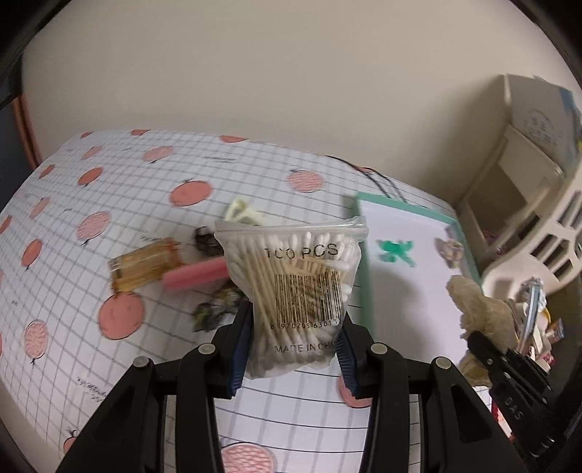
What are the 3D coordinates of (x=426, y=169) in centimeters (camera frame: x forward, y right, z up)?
(47.7, 35.5, 21.1)

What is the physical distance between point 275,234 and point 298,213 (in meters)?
0.222

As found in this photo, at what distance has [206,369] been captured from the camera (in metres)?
0.067

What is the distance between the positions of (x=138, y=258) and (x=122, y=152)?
0.361 meters

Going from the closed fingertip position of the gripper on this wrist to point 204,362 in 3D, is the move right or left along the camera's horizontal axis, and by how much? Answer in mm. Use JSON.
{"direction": "left", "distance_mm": 30}

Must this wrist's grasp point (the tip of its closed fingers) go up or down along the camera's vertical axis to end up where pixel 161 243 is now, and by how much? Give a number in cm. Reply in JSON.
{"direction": "up", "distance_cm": 4.3}

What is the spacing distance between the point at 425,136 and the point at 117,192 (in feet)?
2.194

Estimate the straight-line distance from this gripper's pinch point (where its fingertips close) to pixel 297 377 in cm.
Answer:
11.8

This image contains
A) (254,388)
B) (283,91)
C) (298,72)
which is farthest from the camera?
(283,91)

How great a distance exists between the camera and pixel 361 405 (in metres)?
0.189

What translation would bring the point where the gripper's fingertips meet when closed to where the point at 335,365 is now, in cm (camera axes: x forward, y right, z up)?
(8.3, 4.9, -8.8)

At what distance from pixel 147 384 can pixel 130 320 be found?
0.203 metres

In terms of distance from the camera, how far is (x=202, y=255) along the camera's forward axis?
0.267m

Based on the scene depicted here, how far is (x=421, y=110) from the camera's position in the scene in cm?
36.7

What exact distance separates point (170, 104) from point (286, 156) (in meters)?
0.381

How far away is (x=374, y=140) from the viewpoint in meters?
0.461

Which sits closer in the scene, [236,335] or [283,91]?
[236,335]

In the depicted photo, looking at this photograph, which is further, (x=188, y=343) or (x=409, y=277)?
(x=409, y=277)

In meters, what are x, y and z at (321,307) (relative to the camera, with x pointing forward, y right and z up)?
(0.102, 0.015, -0.026)

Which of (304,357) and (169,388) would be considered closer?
(169,388)

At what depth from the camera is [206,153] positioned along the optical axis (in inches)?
15.81

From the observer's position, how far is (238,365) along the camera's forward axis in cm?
7.6

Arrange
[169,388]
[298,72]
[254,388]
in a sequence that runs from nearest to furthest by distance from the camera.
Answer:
[169,388]
[254,388]
[298,72]

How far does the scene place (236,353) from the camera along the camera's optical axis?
0.077 meters

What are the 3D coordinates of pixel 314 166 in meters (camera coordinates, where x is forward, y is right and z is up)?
(0.423, 0.048, 0.168)

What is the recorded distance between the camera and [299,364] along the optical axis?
0.094m

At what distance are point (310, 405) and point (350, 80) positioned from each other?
1.835 feet
